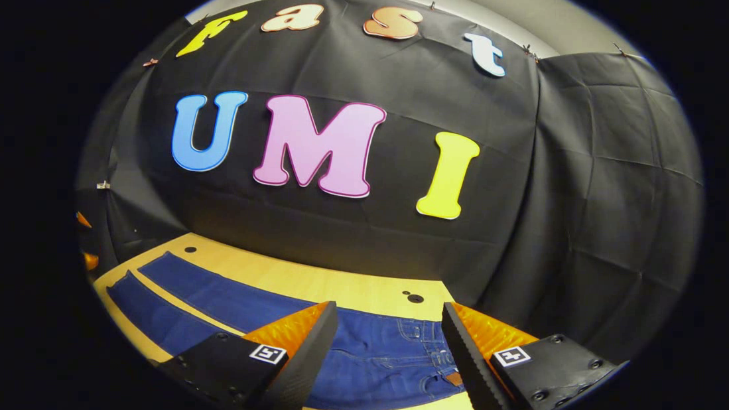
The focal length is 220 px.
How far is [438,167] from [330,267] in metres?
0.49

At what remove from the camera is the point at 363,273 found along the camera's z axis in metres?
0.68

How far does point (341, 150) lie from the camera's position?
545 millimetres

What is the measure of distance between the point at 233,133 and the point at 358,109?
1.241 ft

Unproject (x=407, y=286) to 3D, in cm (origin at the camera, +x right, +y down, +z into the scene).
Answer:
(14.1, 31.5, 66.0)

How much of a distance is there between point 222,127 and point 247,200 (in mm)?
273

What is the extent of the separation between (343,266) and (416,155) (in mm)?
452

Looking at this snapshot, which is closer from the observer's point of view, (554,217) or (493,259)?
(554,217)

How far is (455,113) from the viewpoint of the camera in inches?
21.46

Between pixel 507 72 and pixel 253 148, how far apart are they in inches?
36.21

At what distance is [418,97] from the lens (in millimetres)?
524

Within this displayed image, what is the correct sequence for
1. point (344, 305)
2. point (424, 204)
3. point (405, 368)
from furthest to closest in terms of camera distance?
1. point (424, 204)
2. point (344, 305)
3. point (405, 368)

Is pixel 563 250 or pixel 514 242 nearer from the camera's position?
pixel 563 250

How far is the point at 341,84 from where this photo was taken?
1.633 feet

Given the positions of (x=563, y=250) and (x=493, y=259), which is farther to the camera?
(x=493, y=259)

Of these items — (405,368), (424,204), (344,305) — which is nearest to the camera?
(405,368)

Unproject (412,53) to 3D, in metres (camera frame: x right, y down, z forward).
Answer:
(0.127, -0.529, 0.481)

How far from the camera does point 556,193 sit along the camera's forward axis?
55.2 centimetres

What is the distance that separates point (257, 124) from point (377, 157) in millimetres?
368

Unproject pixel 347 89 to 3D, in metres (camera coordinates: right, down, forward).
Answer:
(-0.056, -0.357, 0.503)

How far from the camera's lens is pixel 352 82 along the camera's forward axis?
1.635 ft

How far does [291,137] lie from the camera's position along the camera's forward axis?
524 mm

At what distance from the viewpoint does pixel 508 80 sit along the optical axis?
516 millimetres
